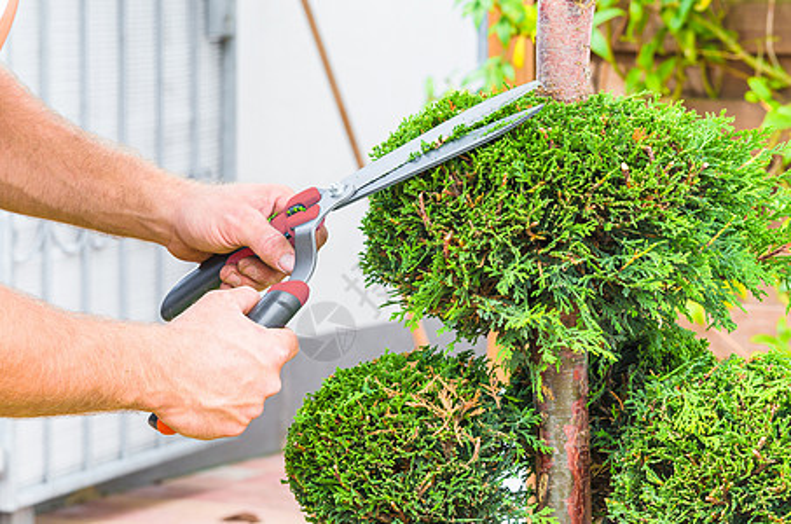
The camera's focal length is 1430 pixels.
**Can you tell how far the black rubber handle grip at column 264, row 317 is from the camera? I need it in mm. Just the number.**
1353

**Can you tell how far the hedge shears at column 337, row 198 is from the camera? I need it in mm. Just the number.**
1444

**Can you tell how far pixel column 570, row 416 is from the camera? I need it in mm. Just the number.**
1449

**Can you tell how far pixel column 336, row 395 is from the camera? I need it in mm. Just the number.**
1446

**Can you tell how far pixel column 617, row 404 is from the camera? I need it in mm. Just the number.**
1478

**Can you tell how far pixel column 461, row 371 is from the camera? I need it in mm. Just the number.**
1452

